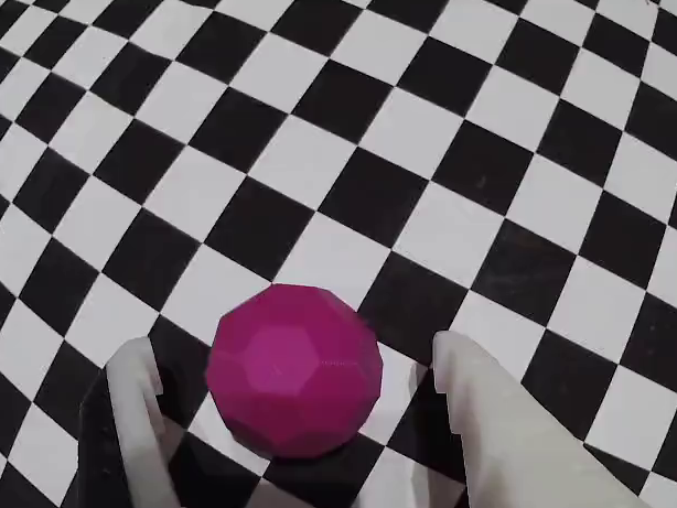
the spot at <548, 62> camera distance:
0.153 metres
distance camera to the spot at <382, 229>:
0.141 metres
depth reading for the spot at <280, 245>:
0.141 metres
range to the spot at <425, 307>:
0.134 metres
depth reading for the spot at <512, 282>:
0.135 metres
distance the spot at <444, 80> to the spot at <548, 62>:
0.031 metres
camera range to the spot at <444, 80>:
0.152 metres
